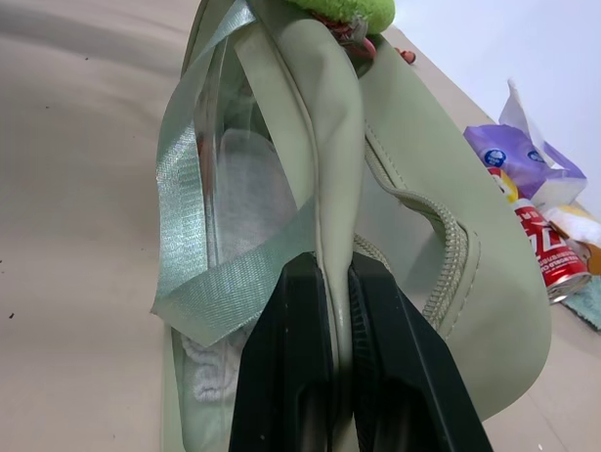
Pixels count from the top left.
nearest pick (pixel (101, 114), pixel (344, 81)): Pixel (344, 81).
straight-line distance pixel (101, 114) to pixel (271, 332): 11.9 inches.
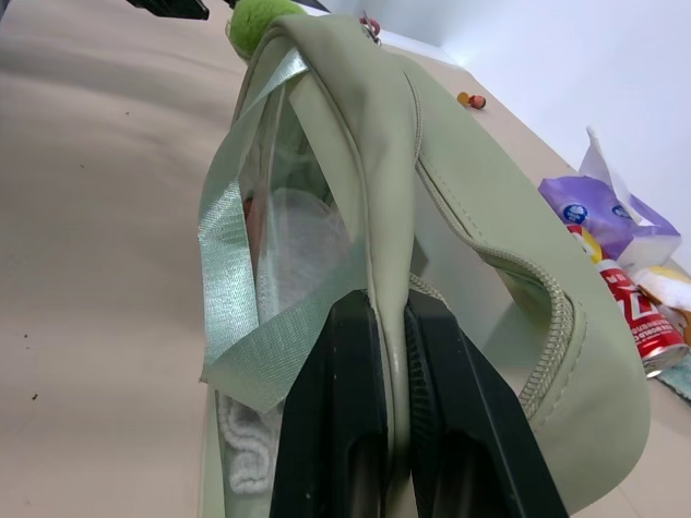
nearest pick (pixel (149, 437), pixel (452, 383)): Pixel (452, 383).
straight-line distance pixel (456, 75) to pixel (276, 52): 30.3 inches.
